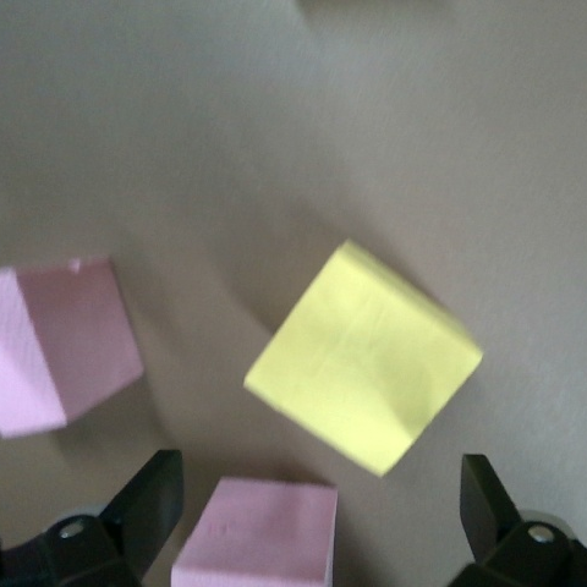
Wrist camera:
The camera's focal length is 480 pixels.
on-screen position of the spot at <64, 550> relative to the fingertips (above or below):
Below
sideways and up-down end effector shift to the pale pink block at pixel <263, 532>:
Left by 3 centimetres, then down by 4 centimetres
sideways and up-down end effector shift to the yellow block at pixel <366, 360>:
Right by 2 centimetres, then up by 4 centimetres
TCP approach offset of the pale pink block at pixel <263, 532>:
4 centimetres
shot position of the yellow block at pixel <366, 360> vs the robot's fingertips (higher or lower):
Higher
